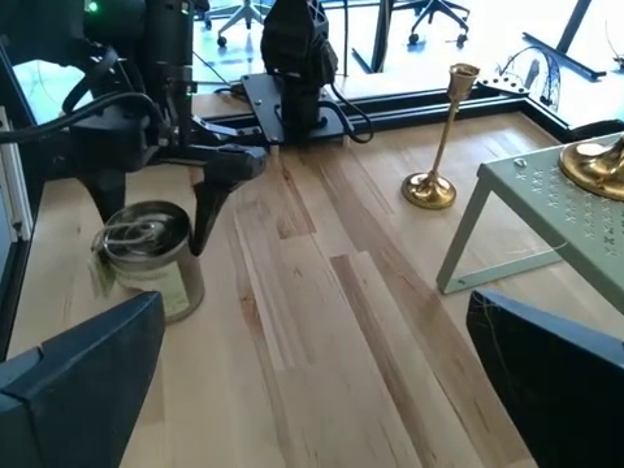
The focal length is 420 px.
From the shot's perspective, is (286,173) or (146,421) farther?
(286,173)

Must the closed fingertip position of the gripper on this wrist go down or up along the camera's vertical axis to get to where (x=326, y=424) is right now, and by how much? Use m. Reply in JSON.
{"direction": "down", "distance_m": 0.134}

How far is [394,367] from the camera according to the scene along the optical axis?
0.38 m

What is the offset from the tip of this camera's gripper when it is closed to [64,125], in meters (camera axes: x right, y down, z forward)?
(-0.164, -0.089, 0.152)

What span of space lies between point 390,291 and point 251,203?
20.2 cm

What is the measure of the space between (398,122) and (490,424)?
17.63 inches

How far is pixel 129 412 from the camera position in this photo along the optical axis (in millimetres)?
85

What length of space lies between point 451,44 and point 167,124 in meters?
3.27

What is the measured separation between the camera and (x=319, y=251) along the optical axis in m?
0.47

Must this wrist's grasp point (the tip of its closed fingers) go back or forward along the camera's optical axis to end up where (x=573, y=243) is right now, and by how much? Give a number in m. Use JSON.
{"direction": "forward", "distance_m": 0.166}

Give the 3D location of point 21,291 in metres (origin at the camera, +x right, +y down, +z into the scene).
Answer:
(-0.297, 0.059, 0.408)

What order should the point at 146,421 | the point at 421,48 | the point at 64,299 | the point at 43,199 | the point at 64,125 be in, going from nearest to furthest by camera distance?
1. the point at 64,125
2. the point at 146,421
3. the point at 64,299
4. the point at 43,199
5. the point at 421,48

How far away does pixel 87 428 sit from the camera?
6.9cm

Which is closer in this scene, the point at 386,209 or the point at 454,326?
the point at 454,326

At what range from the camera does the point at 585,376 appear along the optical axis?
0.07 m

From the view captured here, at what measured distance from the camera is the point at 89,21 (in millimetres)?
249

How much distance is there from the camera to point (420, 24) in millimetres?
3283

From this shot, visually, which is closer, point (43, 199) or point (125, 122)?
point (125, 122)

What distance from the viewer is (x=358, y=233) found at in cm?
49.2

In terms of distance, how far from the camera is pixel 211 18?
3.20 m

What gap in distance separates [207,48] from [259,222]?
282.6cm

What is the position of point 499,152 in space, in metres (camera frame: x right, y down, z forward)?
(0.270, -0.117, 0.623)

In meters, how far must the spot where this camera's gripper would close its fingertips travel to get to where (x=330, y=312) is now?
0.31

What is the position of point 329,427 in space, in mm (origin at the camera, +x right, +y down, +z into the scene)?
(13, 154, 336)

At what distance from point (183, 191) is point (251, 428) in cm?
31.1

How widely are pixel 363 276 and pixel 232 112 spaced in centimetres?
37.3

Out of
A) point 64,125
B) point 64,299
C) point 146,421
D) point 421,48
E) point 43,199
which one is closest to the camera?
point 64,125
